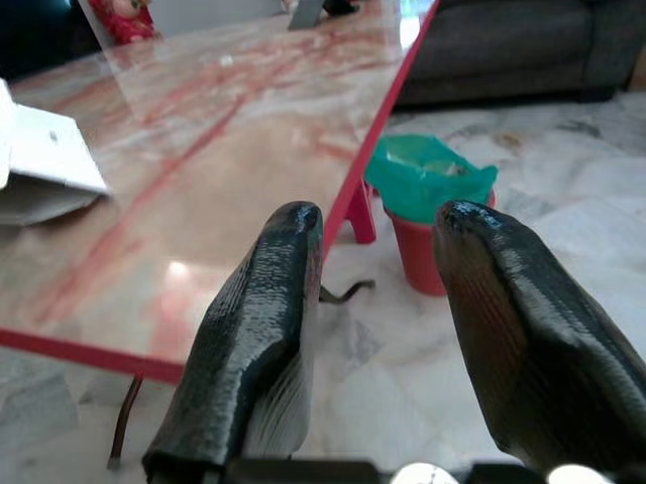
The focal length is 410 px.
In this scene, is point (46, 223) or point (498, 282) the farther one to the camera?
point (46, 223)

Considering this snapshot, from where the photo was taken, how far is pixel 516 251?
0.220 ft

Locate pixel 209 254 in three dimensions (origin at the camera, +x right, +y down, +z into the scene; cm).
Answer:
(-5.7, 0.9, 21.4)

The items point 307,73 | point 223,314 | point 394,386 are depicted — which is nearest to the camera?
point 223,314

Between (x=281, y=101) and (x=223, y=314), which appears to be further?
(x=281, y=101)

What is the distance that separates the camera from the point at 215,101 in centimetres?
44.1

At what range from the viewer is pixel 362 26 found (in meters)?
0.617

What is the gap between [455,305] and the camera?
0.293 ft

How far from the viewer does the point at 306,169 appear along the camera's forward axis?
27.0cm

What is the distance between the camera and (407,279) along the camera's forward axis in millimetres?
1144

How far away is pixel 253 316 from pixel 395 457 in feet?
2.842

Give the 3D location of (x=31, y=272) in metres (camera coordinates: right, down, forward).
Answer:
(-0.164, 0.021, 0.236)

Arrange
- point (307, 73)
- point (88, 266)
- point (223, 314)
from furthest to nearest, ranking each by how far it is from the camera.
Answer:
point (307, 73) > point (88, 266) > point (223, 314)

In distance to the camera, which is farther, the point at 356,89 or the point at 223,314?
the point at 356,89

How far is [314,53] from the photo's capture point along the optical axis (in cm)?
52.9

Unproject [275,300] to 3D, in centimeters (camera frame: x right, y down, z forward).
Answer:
(-0.6, 0.9, 5.9)

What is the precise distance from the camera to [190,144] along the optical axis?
35.0cm

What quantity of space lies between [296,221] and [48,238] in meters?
0.249

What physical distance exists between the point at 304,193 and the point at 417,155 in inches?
33.87

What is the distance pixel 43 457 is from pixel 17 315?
994mm

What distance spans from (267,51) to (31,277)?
48.2 centimetres

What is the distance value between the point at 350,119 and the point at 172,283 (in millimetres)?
196

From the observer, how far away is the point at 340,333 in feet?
3.497
